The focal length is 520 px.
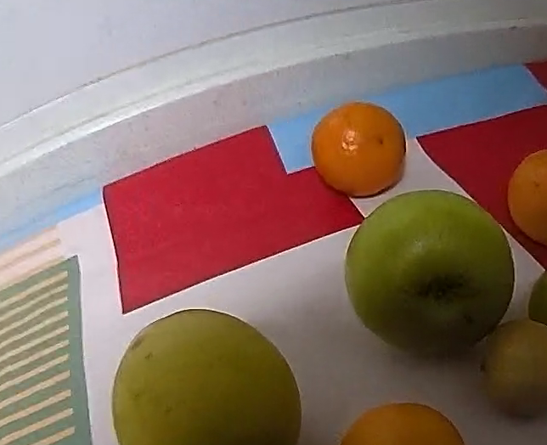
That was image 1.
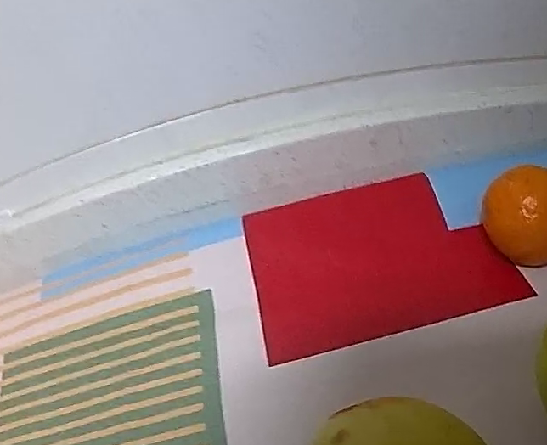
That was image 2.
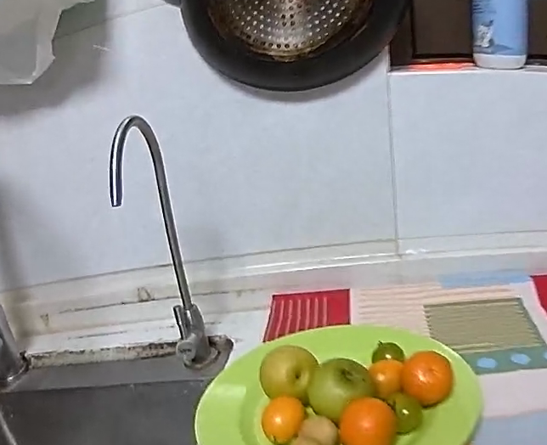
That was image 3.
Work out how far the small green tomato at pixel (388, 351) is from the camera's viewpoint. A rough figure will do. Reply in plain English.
Roughly 0.41 meters from the viewpoint.
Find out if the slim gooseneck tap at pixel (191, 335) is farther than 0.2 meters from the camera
yes
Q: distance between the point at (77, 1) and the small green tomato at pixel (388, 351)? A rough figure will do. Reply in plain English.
0.47 meters
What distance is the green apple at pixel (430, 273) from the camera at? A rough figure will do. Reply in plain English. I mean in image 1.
It's about 0.13 meters away.
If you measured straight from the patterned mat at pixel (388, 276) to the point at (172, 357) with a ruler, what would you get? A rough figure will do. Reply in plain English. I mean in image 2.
Roughly 0.09 meters.
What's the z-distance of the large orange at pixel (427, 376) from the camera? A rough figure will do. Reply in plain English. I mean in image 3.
The large orange at pixel (427, 376) sits about 0.35 meters away.
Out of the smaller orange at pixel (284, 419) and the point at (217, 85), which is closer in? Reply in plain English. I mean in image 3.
Closer: the smaller orange at pixel (284, 419)
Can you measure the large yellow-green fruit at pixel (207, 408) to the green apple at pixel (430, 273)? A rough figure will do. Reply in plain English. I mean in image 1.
About 0.07 meters, straight-line.
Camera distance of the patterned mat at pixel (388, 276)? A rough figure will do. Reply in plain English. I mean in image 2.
Approximately 0.20 meters.
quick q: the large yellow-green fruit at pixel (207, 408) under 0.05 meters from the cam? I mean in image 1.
no
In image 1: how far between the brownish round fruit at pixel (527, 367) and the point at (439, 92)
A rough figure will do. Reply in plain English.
Around 0.19 meters, point to point.
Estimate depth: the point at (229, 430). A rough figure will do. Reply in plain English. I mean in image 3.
I'd estimate 0.37 meters.
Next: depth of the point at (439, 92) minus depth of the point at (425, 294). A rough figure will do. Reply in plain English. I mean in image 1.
0.14 meters behind.
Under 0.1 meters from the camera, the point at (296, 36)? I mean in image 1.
no
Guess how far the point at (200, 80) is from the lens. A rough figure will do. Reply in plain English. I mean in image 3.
I'd estimate 0.55 meters.
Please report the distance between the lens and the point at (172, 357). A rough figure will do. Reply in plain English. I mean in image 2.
The point at (172, 357) sits about 0.19 meters away.
